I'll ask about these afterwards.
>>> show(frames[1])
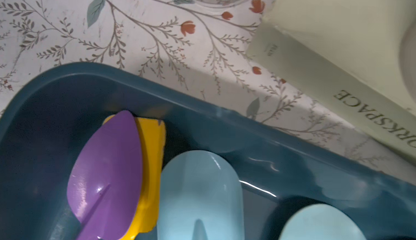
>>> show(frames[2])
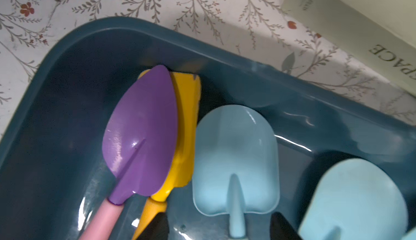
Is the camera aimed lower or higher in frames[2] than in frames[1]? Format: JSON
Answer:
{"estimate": "lower"}
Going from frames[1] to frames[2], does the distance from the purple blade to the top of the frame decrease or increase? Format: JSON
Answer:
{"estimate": "decrease"}
